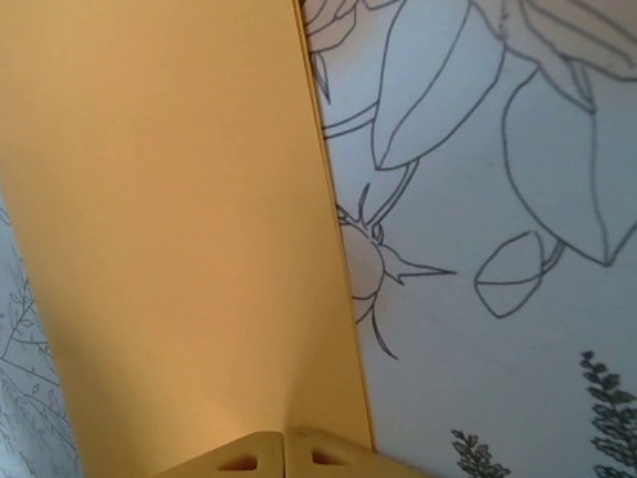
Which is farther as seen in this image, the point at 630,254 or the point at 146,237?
the point at 146,237

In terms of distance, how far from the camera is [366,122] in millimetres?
68

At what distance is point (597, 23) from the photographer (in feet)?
0.166

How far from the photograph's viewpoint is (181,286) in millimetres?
100

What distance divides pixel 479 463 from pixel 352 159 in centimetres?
3.8

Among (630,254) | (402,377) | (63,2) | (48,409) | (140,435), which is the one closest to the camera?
(630,254)

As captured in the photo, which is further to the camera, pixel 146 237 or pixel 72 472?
pixel 72 472

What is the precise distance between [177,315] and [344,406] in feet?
0.117

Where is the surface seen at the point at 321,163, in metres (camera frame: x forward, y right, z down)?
(0.073, 0.000, -0.009)

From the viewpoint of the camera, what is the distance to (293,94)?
2.88 inches

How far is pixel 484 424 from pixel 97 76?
0.079 meters

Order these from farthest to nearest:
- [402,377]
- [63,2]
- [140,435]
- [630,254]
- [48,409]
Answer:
[48,409] → [140,435] → [63,2] → [402,377] → [630,254]

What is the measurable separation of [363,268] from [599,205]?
0.028 m

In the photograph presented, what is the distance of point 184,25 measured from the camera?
3.21 inches

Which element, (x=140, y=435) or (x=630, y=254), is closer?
(x=630, y=254)

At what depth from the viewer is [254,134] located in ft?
0.259

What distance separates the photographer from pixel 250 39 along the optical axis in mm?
75

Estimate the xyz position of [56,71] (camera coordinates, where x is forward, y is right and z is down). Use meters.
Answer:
(0.107, -0.048, -0.030)

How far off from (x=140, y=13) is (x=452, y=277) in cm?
5.9

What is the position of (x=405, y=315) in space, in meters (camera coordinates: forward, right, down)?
(0.072, 0.010, 0.009)

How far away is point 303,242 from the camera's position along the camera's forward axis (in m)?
0.079

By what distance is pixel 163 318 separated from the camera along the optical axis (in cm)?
10.6

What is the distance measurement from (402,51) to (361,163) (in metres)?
0.013
